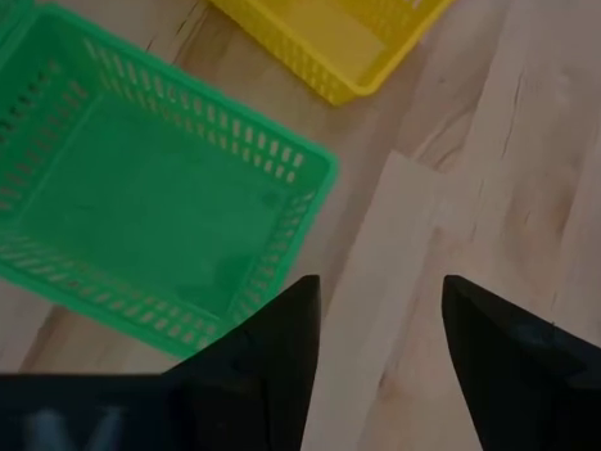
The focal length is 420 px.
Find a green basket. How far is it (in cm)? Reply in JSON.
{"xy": [130, 194], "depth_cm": 22.4}
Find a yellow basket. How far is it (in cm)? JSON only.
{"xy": [340, 34], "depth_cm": 26.8}
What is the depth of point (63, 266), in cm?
19.6
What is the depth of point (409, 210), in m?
0.264
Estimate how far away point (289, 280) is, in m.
0.240
